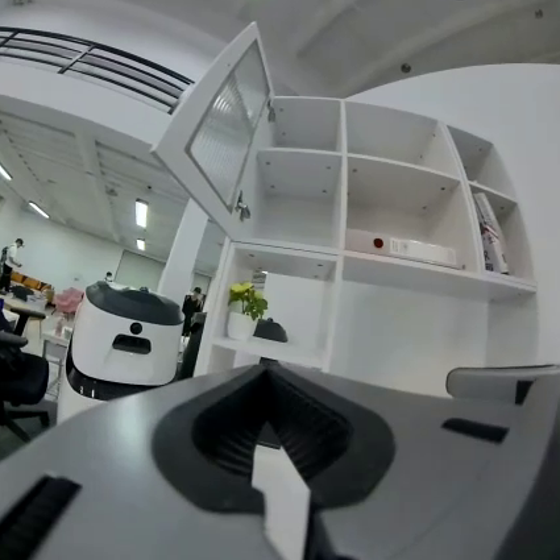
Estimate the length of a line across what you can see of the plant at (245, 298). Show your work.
Real size ≈ 11.4 cm
Edges: (232, 285), (263, 316)
Size in the image = √((263 − 232)² + (316 − 285)²) = 44 px
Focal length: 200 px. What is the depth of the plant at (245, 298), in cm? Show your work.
Depth = focal length × real size ÷ size in the image = 200 × 11.4 ÷ 44 = 51.8 cm
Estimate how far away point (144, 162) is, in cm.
211.5
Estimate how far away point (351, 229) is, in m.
0.463
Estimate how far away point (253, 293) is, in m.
0.520
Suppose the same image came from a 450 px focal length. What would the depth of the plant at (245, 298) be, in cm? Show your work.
Depth = focal length × real size ÷ size in the image = 450 × 11.4 ÷ 44 = 116.6 cm
